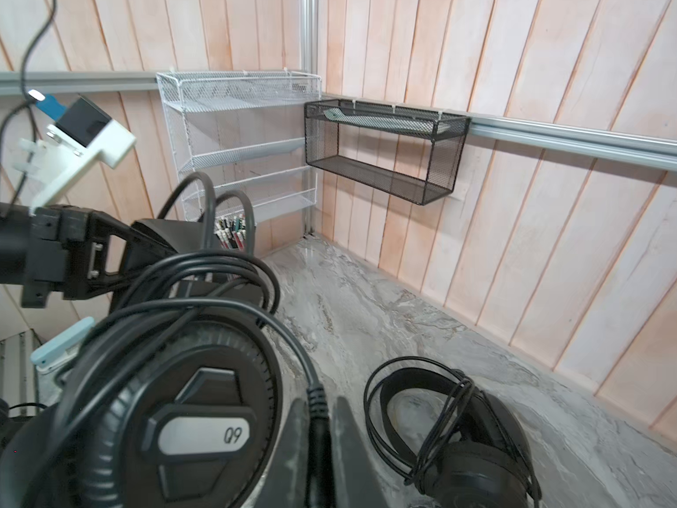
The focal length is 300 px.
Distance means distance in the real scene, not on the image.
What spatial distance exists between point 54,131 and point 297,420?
26.9 cm

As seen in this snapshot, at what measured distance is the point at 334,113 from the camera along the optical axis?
2.059ft

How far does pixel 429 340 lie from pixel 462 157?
0.352 m

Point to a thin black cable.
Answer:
(315, 398)

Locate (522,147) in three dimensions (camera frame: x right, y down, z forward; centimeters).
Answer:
(31.6, -17.4, 53.1)

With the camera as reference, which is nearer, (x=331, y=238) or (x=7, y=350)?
(x=7, y=350)

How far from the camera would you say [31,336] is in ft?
1.845

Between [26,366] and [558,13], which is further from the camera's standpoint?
[26,366]

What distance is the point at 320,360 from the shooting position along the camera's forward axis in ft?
1.846

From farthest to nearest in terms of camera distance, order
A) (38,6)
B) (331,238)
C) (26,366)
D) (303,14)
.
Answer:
(331,238) > (303,14) > (26,366) > (38,6)

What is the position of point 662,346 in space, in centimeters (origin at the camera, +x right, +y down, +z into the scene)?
(48.5, 12.9, 48.8)

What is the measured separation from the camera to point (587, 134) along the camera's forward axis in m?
0.433

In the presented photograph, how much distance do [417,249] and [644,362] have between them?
41.0 cm

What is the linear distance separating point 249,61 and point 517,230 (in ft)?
2.231

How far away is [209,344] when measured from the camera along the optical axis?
5.38 inches

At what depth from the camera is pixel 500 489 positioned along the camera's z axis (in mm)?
335

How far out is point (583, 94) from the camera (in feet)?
1.503

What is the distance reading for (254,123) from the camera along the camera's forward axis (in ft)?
2.344
